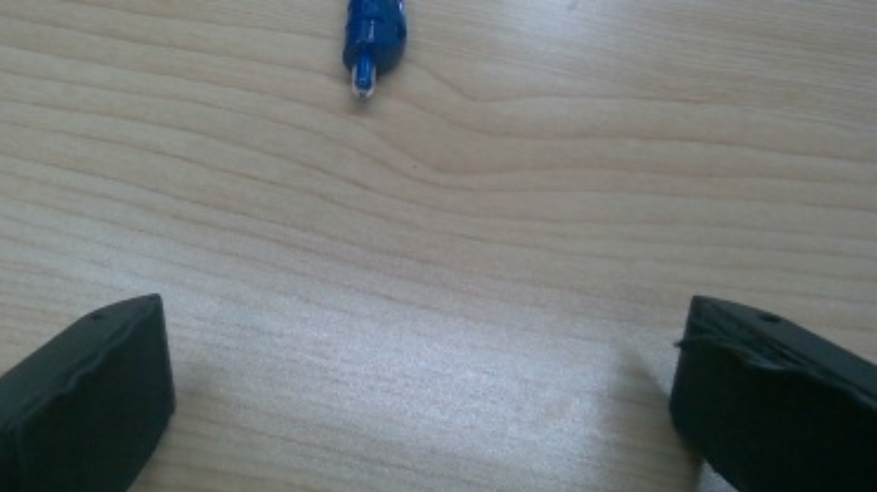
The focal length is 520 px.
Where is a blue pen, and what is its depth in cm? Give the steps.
Location: (362, 50)
Edge pixels: (346, 49), (403, 49)
Size in the image = 403 - 346 = 57 px
Physical size ≈ 1.4 cm
Depth = focal length · physical size / size in the image = 520 · 1.4 / 57 = 12.8 cm
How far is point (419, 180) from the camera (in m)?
0.121
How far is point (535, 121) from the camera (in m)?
0.129
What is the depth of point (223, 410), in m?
0.097
